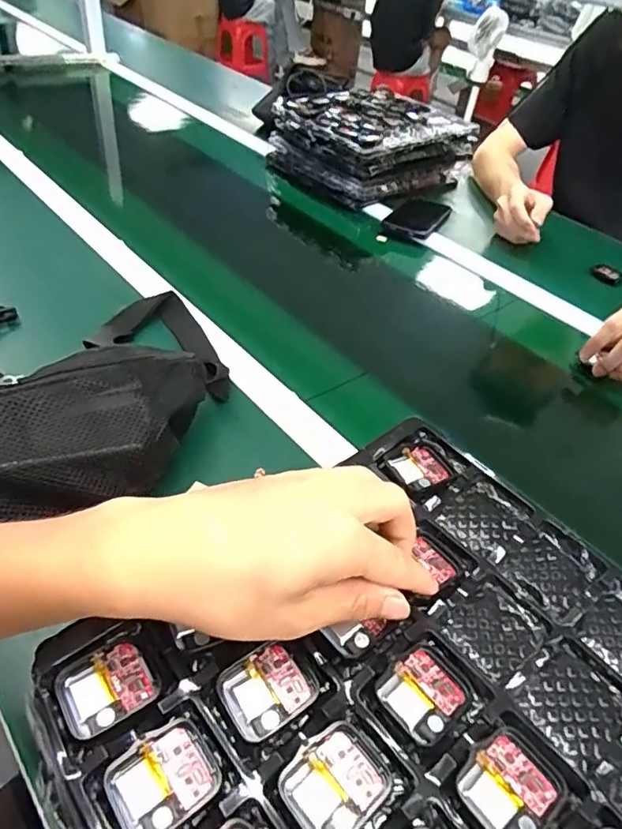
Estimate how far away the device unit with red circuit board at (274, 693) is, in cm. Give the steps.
Edge pixels: (230, 720), (308, 665)
True span ≈ 4.6 cm
Apparent span = √((308 - 230)² + (720 - 665)²) = 95 px
Focal length ≈ 560 px
Depth = focal length × true span / apparent span = 560 × 4.6 / 95 = 27.1 cm
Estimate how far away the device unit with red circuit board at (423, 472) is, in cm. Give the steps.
Edge pixels: (403, 447), (435, 489)
True span ≈ 3.6 cm
Apparent span = √((435 - 403)² + (489 - 447)²) = 53 px
Depth = focal length × true span / apparent span = 560 × 3.6 / 53 = 38.0 cm
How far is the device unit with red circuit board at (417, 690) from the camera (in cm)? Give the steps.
Edge pixels: (393, 665), (449, 726)
True span ≈ 4.0 cm
Apparent span = √((449 - 393)² + (726 - 665)²) = 83 px
Depth = focal length × true span / apparent span = 560 × 4.0 / 83 = 27.0 cm
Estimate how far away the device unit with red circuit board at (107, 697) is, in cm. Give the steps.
Edge pixels: (62, 714), (146, 664)
True span ≈ 4.6 cm
Apparent span = √((146 - 62)² + (714 - 664)²) = 98 px
Depth = focal length × true span / apparent span = 560 × 4.6 / 98 = 26.3 cm
